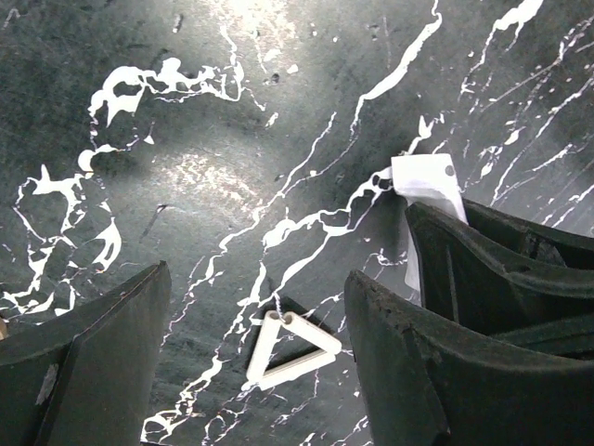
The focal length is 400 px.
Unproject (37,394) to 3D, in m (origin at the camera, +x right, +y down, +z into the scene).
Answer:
(-0.041, 0.027, 0.059)

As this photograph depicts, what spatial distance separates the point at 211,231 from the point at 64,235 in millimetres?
70

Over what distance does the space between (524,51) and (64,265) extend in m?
0.257

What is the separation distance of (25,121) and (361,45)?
147 mm

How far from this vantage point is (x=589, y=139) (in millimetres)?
266

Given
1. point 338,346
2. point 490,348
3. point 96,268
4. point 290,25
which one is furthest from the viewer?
point 338,346

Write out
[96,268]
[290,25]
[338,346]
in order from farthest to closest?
1. [338,346]
2. [96,268]
3. [290,25]

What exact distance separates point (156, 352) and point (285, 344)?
14.7cm

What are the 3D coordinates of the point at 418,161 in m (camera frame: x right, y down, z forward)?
(0.065, -0.034, 0.226)

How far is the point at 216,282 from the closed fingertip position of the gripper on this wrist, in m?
0.082

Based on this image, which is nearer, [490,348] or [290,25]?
[490,348]

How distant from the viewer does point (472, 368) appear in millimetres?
63

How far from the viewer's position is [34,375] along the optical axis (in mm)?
59

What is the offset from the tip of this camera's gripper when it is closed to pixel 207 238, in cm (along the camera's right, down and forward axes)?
(-3.1, -1.1, 5.9)

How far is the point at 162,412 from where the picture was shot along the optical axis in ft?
0.865

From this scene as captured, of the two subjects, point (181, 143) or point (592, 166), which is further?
point (592, 166)

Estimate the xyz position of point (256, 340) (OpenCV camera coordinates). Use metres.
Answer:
(-0.027, 0.076, 0.258)

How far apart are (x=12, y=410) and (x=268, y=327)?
198 mm

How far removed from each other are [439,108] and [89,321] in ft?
0.637

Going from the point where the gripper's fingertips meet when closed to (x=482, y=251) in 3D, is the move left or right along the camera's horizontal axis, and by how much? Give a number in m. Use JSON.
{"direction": "right", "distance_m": 0.094}

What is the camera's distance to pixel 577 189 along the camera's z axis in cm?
28.6

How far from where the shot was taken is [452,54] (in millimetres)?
202

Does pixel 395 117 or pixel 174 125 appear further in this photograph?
pixel 395 117

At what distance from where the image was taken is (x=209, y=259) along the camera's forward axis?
0.704 feet

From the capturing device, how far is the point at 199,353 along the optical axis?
0.247m

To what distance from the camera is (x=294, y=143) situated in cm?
19.7

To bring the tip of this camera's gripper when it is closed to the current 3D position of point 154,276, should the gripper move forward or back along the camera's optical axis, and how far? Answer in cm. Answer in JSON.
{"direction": "back", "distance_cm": 2.0}
